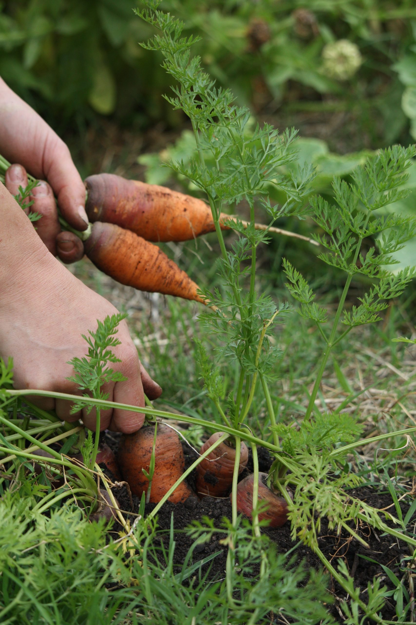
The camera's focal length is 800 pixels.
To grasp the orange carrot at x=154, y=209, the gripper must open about 1.6in.
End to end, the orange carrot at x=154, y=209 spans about 6.9in.
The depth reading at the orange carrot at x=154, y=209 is 24.0in.
